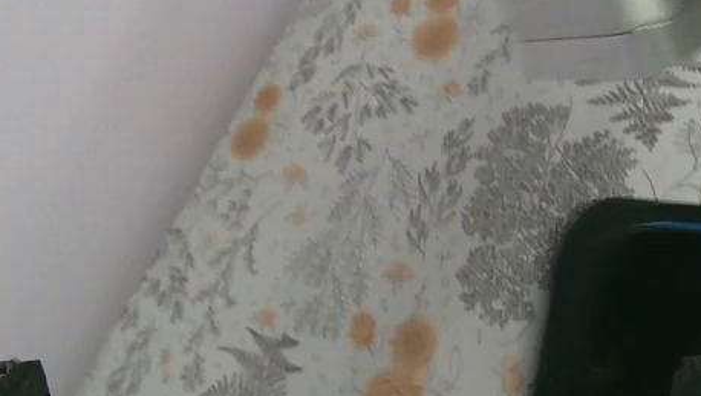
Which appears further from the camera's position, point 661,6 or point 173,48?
point 173,48

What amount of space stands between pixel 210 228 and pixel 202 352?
0.10 meters

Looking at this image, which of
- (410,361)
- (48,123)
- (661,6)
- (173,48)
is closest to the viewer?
(661,6)

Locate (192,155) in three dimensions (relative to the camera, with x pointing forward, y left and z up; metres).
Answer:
(0.584, 0.140, 0.039)

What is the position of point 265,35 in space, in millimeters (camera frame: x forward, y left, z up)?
(607, 79, 151)

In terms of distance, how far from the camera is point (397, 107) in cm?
51.4

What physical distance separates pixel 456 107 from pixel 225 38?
0.718 feet

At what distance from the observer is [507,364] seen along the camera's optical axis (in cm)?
39.9

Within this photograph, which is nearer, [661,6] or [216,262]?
[661,6]

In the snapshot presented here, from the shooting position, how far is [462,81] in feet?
1.62

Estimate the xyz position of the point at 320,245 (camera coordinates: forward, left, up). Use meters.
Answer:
(0.496, 0.022, -0.034)

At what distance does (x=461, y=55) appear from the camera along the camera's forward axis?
504 millimetres

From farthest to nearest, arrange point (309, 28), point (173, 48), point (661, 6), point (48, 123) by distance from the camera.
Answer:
1. point (309, 28)
2. point (173, 48)
3. point (48, 123)
4. point (661, 6)

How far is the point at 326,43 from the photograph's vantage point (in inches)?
22.85

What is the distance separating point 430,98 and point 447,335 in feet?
0.59

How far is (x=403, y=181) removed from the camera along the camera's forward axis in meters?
0.48

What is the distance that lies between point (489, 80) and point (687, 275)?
1.249ft

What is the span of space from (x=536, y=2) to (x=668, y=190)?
0.30m

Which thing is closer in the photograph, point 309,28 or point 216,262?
point 216,262

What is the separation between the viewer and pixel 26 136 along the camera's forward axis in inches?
18.19

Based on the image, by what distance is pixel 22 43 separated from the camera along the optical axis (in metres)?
0.44

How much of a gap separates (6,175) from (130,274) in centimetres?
14.9

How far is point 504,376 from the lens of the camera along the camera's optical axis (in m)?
0.40
